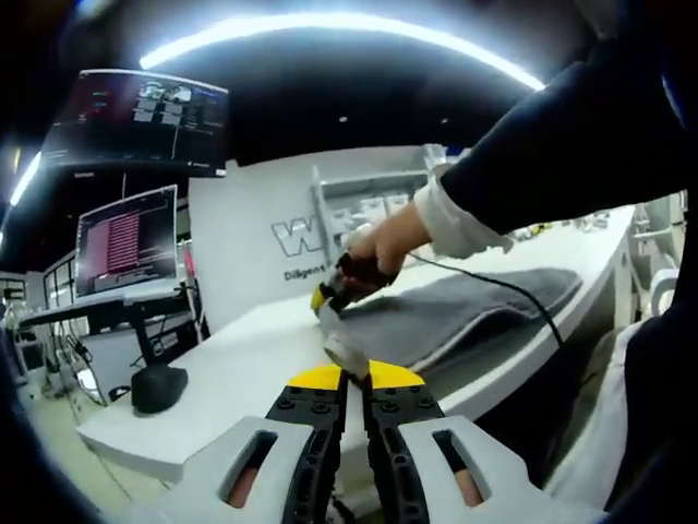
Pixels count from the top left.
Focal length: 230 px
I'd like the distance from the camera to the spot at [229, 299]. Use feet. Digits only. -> 8.7
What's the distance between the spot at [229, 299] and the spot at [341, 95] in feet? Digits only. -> 9.5
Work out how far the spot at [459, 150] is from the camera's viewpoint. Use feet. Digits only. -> 12.4
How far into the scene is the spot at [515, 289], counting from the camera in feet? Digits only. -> 0.9
